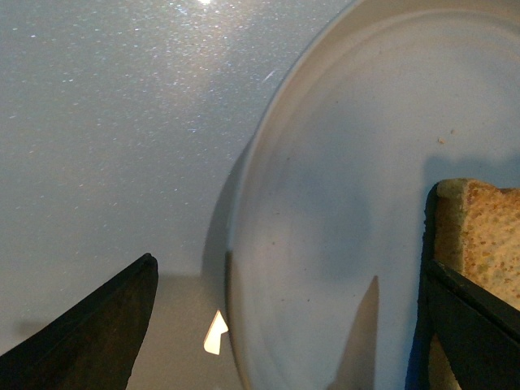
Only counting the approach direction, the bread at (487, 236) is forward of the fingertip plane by 0.014 metres.
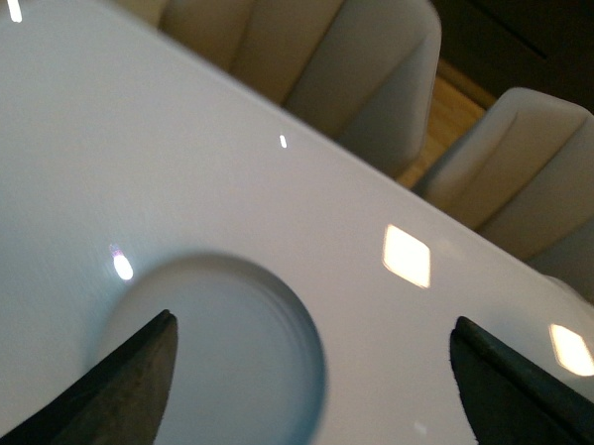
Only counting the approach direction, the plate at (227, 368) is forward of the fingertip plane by 0.163 metres.
